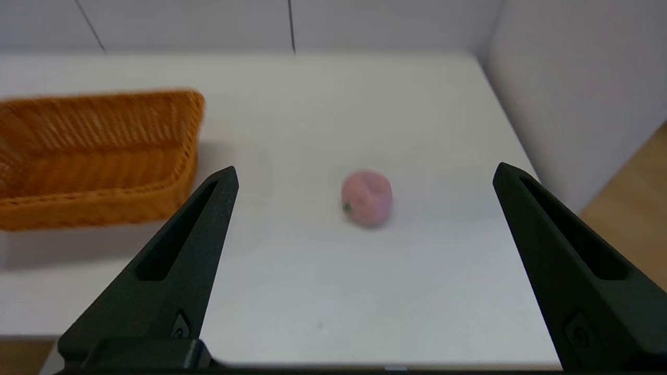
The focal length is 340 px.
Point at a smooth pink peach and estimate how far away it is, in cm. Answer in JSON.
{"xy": [367, 188], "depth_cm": 44.1}
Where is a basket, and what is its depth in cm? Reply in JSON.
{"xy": [98, 151], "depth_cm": 50.0}
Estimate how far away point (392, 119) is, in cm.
57.8
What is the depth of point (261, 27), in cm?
61.2
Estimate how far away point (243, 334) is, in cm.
34.1
